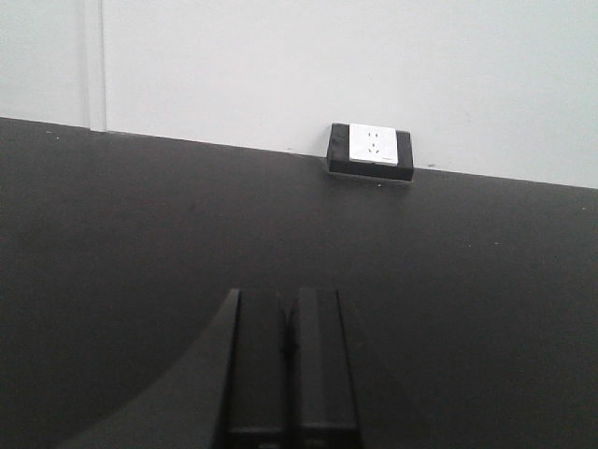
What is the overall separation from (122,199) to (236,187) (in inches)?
6.37

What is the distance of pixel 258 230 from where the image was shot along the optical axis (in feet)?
1.84

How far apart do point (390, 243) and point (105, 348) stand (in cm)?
35.0

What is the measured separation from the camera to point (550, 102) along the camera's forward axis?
2.706 ft

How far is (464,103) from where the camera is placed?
2.722ft

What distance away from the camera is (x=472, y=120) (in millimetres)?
842

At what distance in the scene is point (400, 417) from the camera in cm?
7.4

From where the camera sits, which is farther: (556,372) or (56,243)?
(56,243)

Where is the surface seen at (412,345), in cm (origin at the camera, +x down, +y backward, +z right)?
(12.0, -39.4, 10.7)

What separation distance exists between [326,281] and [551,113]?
613 millimetres

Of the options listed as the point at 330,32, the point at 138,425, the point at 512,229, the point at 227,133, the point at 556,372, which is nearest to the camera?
the point at 138,425

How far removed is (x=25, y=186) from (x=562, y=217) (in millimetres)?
775

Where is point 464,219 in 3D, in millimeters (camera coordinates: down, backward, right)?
(22, -671, 258)

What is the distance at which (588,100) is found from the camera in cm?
82.1

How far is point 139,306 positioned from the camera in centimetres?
39.8

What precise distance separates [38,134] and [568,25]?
0.91 metres

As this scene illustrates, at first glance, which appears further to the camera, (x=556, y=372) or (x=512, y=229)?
(x=512, y=229)

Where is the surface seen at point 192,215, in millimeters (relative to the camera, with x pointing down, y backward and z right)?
(14, -575, -117)

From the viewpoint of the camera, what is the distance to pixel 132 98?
2.755 feet

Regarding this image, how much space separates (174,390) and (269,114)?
0.79 meters

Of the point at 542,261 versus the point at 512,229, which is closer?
the point at 542,261

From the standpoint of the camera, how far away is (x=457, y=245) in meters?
0.59

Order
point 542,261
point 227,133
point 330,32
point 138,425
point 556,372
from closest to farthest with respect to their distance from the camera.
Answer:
point 138,425, point 556,372, point 542,261, point 330,32, point 227,133
